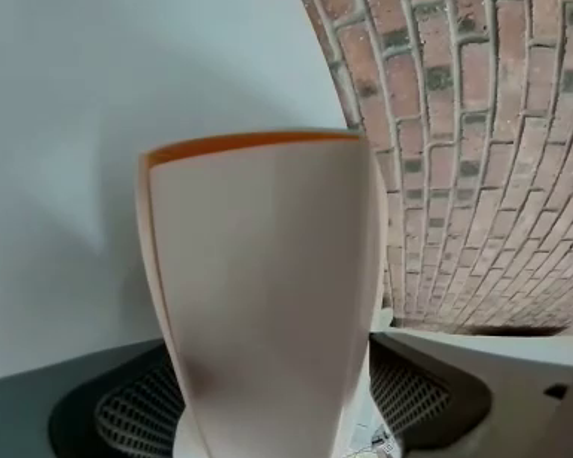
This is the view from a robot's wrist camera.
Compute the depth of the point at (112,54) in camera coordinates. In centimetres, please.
9.3 centimetres.

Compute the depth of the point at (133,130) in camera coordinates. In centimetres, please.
11.4 centimetres.

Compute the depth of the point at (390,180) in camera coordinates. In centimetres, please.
48.1 centimetres.

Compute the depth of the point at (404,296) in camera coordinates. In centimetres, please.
97.8 centimetres.

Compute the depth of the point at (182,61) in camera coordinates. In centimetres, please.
13.2 centimetres.

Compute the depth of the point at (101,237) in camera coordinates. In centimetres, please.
10.4 centimetres.

